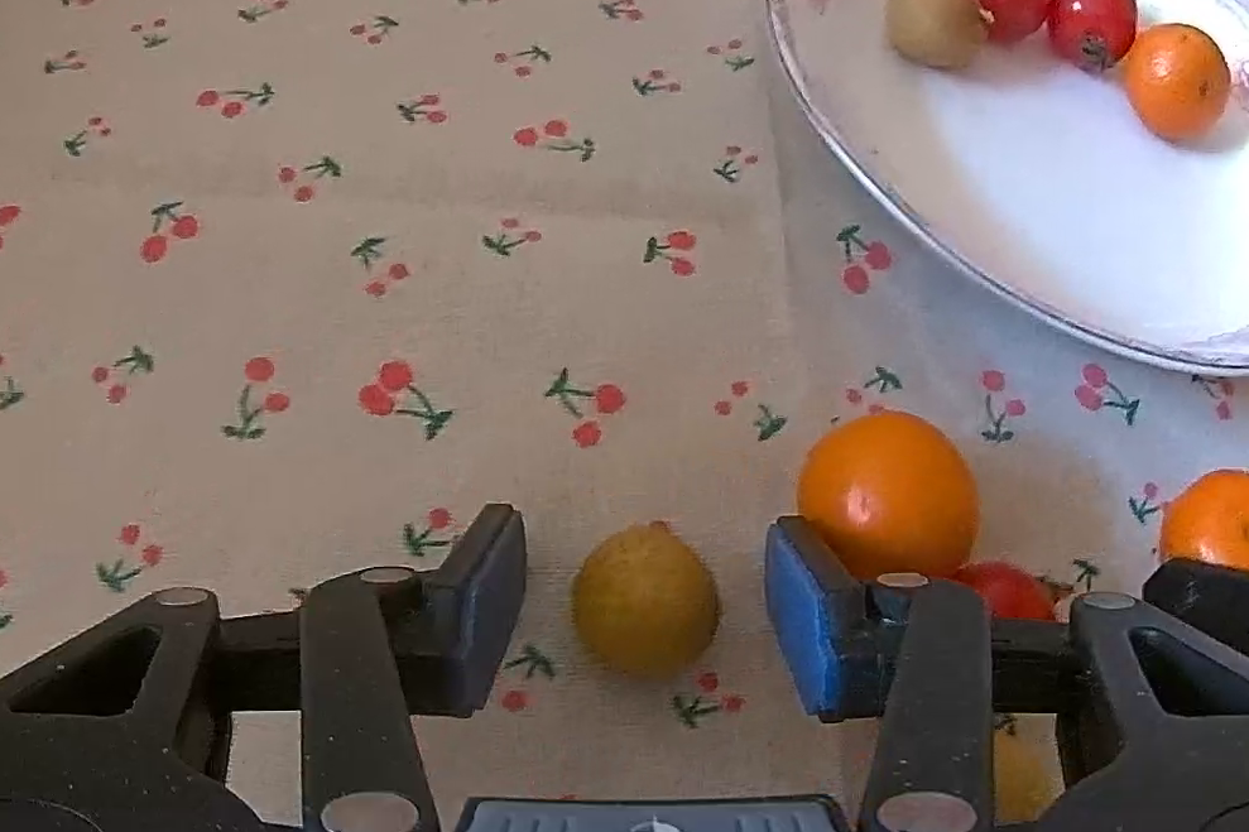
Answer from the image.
Taking horizontal pixel position as a number rising toward the right, does the mandarin at pixel x=1176, y=82 score lower than the yellow-brown fruit at pixel x=643, y=602? Return JSON. -> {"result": "no"}
Starting at the brown kiwi-like fruit at pixel x=933, y=18 and applying the offset to the yellow-brown fruit at pixel x=643, y=602 twice, on which side of the yellow-brown fruit at pixel x=643, y=602 do you land, left or right? Return JSON. -> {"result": "left"}
Would the mandarin at pixel x=1176, y=82 be cut away before the middle if you cropped the photo bit by bit from its left side? Return JSON. -> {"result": "no"}
